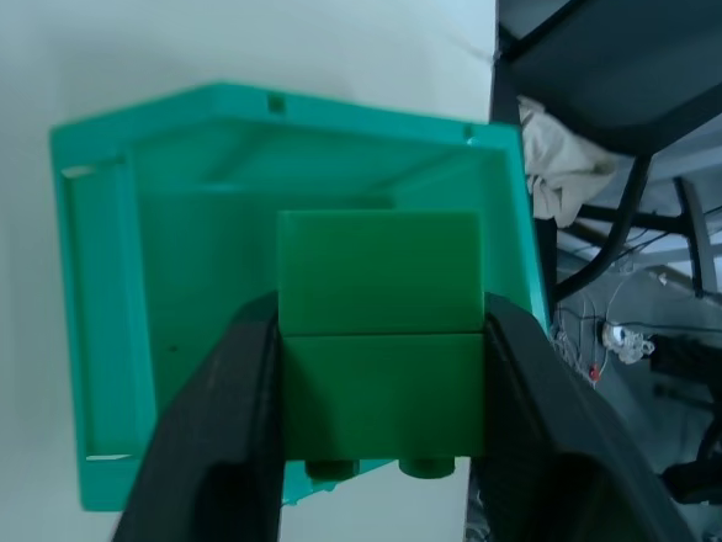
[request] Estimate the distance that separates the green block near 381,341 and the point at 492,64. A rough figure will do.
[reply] approx. 14 inches
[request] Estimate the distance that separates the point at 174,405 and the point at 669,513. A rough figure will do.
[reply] approx. 2 inches
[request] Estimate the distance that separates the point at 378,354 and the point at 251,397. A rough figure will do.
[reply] approx. 1 inch
